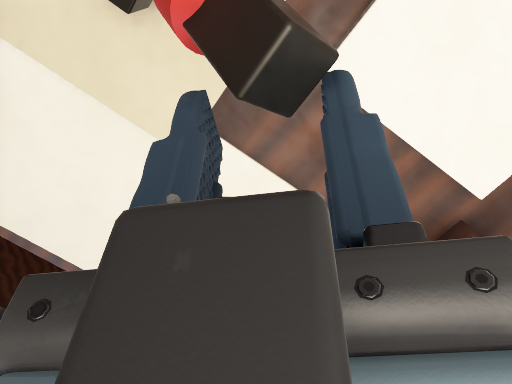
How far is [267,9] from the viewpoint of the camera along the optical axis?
11.8cm

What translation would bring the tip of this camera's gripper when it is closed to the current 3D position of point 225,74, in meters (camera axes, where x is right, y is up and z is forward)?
(-0.014, 0.007, -0.027)

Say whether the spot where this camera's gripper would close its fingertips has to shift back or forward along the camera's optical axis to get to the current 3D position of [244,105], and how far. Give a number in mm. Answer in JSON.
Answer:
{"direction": "forward", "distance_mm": 245}

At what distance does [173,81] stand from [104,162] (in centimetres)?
12.4

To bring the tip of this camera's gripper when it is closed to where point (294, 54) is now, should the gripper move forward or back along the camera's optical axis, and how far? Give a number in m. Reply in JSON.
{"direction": "back", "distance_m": 0.034}

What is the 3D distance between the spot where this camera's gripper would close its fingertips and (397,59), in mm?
251

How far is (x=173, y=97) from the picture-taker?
0.395m

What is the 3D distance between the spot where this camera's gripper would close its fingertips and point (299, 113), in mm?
252

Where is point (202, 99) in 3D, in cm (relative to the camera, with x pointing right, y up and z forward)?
(-1.9, 3.3, 14.3)

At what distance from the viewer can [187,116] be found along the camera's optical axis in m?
0.136

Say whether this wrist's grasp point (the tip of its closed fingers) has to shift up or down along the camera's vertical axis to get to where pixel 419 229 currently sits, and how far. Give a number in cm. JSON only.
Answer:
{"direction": "down", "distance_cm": 3.8}

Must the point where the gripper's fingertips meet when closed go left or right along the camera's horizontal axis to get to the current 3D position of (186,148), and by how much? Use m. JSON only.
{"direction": "left", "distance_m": 0.026}

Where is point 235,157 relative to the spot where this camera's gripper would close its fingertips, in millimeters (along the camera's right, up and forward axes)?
(-26, 6, 270)

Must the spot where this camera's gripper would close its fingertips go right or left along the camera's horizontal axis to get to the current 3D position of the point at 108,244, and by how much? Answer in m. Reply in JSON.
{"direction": "left", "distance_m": 0.025}

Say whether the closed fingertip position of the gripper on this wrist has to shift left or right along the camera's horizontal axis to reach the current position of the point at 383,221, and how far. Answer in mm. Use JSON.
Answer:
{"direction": "right", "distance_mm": 23}

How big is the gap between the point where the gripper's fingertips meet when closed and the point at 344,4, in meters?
0.245

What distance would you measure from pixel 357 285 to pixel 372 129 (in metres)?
0.058

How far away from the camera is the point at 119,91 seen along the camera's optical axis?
0.395 m

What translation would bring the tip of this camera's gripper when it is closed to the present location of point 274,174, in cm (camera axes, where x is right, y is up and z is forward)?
(1.5, -1.2, 27.8)

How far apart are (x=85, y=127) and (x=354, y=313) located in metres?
0.413
